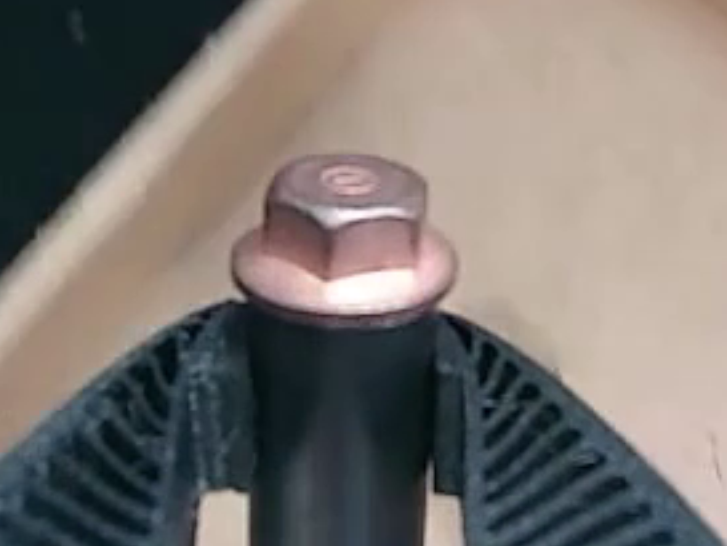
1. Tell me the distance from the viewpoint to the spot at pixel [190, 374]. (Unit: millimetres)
Around 120 millimetres.
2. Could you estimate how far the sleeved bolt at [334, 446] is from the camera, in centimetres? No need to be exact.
The camera is 12 centimetres from the sleeved bolt at [334, 446].
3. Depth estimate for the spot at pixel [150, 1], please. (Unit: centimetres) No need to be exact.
It's about 21 centimetres away.
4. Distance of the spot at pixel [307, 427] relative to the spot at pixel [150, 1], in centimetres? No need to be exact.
The distance is about 11 centimetres.
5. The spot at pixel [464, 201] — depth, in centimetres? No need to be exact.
The spot at pixel [464, 201] sits about 20 centimetres away.
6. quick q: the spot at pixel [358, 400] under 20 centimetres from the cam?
Yes.
